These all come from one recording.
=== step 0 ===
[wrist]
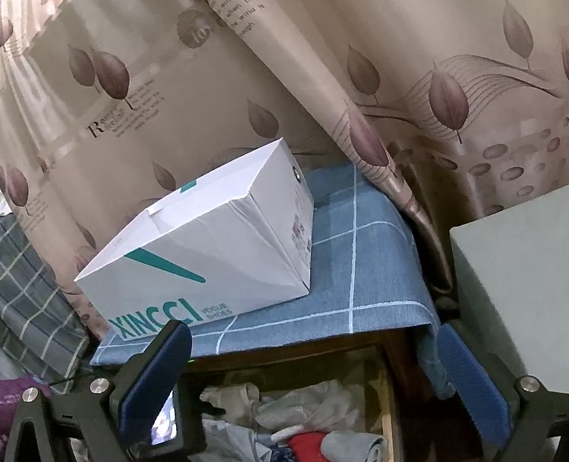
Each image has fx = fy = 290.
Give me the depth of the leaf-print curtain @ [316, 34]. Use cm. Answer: 39.4cm
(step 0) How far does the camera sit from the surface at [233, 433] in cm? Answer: 34.7cm
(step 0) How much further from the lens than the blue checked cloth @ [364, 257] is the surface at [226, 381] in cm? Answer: 15.5cm
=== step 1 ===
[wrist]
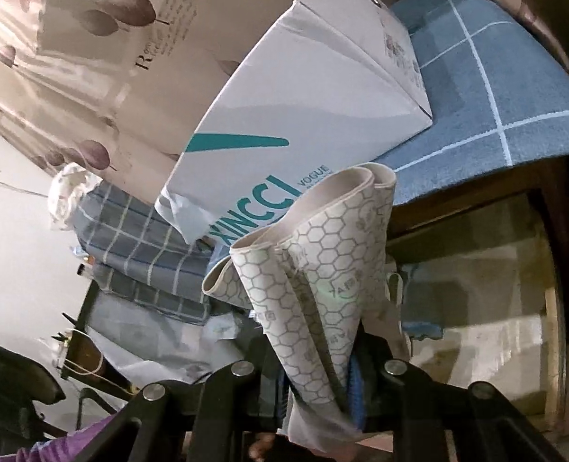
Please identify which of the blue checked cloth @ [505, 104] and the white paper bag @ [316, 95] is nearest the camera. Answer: the blue checked cloth
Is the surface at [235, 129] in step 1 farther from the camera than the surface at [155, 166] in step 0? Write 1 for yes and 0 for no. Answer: 0
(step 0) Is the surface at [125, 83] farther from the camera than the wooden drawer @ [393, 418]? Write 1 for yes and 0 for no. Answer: 1
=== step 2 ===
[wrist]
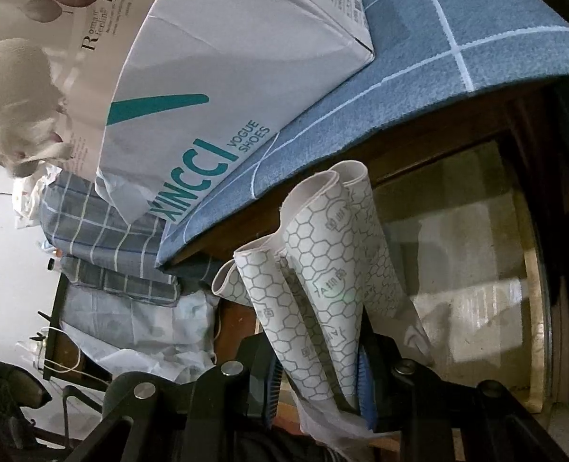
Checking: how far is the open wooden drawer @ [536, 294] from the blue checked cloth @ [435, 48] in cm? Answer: 17.5cm
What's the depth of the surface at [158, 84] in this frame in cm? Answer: 15.1cm
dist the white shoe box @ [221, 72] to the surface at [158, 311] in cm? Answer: 115.8cm
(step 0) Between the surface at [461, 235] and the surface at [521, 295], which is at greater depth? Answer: the surface at [461, 235]
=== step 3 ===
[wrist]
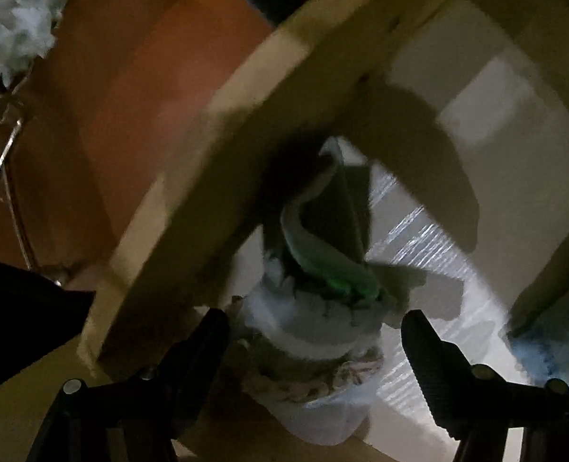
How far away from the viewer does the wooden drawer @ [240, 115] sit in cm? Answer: 5.9cm
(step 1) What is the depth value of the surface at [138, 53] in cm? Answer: 52.2cm
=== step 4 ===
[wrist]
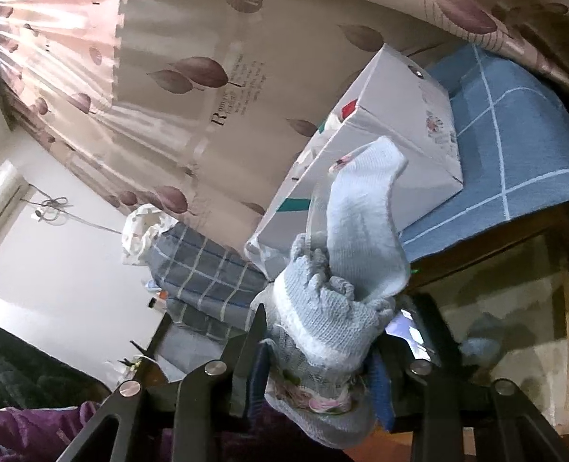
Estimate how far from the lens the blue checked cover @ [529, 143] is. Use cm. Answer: 14.7cm
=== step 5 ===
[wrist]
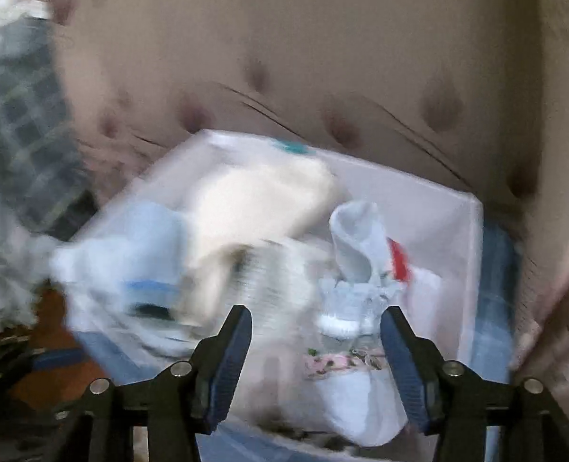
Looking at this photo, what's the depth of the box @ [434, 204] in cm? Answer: 23.9cm
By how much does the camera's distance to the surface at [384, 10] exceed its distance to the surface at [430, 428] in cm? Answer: 18.5cm
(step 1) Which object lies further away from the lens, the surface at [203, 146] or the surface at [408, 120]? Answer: the surface at [203, 146]
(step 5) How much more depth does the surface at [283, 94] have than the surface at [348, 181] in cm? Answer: 16.3cm
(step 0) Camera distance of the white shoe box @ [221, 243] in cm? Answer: 24.7cm
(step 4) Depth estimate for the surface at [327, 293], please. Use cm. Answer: 9.3cm
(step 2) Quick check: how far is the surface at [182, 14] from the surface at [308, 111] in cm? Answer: 9.2cm
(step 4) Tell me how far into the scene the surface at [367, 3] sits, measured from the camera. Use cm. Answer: 36.5cm
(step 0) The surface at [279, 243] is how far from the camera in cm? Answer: 25.0cm
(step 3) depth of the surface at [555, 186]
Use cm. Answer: 9.5cm
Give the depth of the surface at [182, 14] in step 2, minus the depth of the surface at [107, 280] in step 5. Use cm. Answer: -8.4cm
